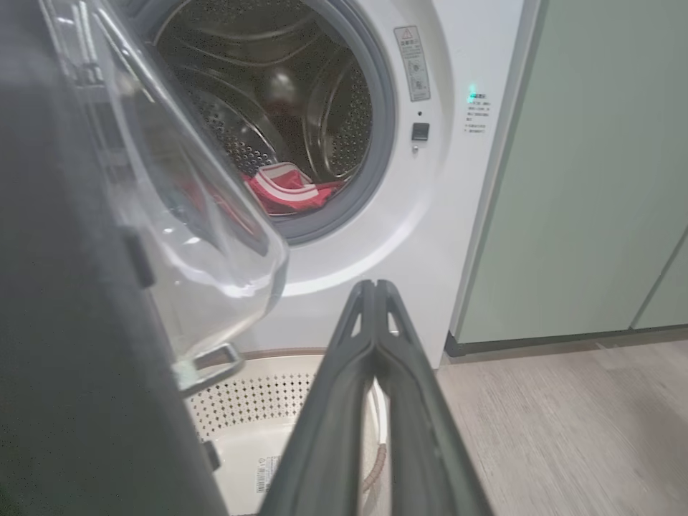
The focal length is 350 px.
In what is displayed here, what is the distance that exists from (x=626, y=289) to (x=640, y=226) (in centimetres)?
15.8

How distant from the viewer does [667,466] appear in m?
0.547

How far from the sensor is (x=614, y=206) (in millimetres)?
553

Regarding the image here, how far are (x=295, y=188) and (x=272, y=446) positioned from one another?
44.2 centimetres

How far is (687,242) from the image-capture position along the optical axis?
61.2cm

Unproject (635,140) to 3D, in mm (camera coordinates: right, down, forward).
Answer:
(449, -184, 493)

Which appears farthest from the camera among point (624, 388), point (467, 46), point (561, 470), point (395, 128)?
point (624, 388)

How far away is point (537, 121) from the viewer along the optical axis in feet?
1.541

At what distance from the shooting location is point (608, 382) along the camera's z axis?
0.719 meters

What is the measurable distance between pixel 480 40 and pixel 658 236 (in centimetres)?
52.7

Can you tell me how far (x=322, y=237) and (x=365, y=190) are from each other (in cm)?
10.1

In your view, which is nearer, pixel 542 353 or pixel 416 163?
pixel 416 163

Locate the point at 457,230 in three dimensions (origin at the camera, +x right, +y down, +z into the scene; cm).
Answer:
(17.7, -4.4, 53.6)

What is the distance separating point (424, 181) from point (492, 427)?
0.488m

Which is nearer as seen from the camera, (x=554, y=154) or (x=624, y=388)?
(x=554, y=154)

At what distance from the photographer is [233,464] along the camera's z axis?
587 mm

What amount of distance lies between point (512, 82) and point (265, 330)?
1.723 feet

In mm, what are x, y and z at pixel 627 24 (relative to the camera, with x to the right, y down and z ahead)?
(362, -303, 408)

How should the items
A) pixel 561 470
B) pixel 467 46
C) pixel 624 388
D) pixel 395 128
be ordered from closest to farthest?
1. pixel 467 46
2. pixel 395 128
3. pixel 561 470
4. pixel 624 388

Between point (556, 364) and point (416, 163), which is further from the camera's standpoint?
point (556, 364)

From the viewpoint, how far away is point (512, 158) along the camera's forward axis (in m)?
0.495

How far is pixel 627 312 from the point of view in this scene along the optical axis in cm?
70.4

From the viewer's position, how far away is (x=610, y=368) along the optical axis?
75.5cm
